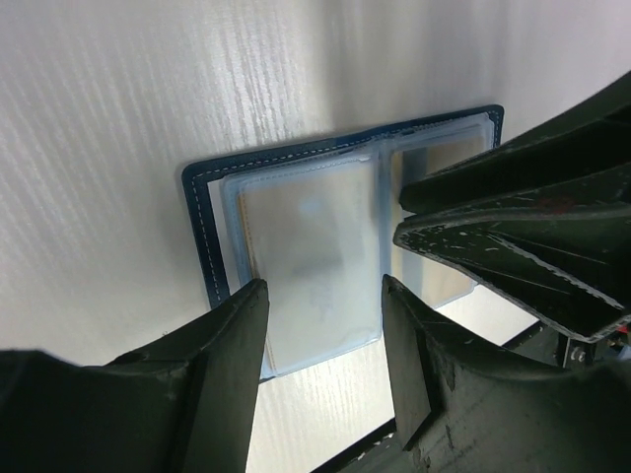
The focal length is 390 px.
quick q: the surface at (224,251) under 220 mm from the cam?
Yes.
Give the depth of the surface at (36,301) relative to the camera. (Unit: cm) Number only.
12.0
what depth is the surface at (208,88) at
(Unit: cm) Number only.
12.2
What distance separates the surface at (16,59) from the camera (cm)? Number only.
9.7
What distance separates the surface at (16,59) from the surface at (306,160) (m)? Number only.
0.090
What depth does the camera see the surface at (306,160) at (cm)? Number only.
14.9
